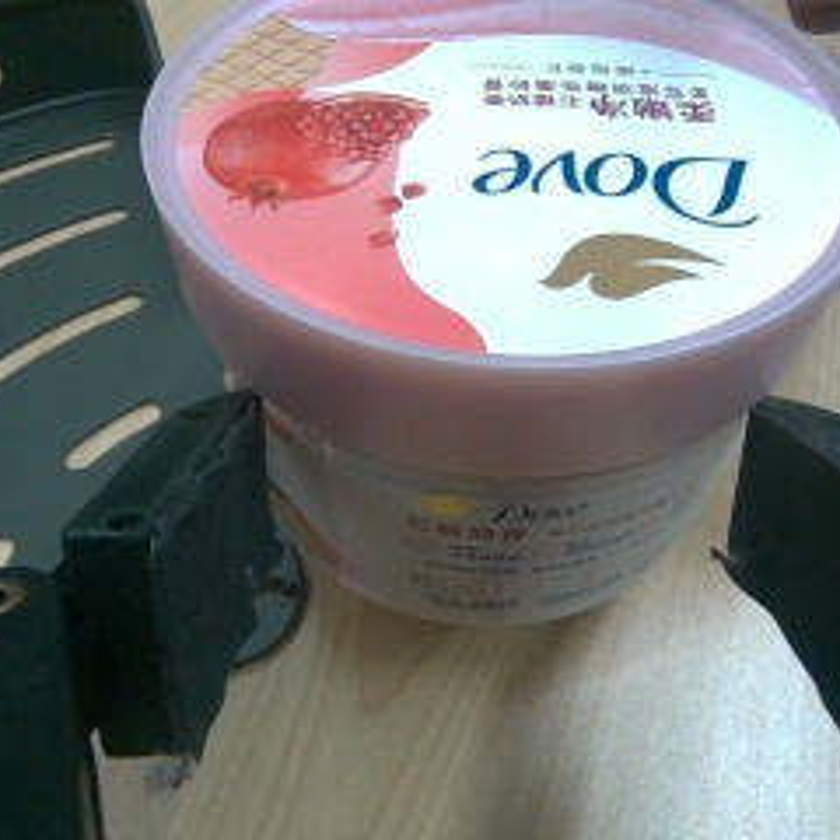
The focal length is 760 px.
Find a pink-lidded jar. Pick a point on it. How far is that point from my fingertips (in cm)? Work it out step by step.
Where the fingertips would meet: at (498, 471), depth ~ 11.4 cm
Pink-lidded jar: at (519, 222), depth ~ 8.0 cm
Ahead = object depth - fingertip depth = 8.0 - 11.4 = -3.4 cm
Right of the fingertips ~ -0.1 cm
Down from the fingertips ~ -2.8 cm
Total distance = sqrt(ahead**2 + right**2 + down**2) = sqrt((-3.4)**2 + (-0.1)**2 + (-2.8)**2) = 4.4 cm
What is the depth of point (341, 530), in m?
0.101
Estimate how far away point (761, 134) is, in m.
0.086
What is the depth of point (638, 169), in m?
0.084
